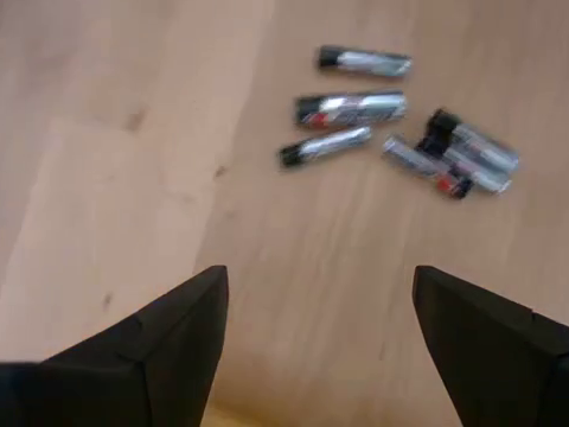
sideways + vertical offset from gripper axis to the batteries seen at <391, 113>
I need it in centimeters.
3.4 cm to the right; 4.0 cm up
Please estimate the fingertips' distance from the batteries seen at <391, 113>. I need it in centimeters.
9.9 cm
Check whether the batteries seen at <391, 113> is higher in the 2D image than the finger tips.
yes
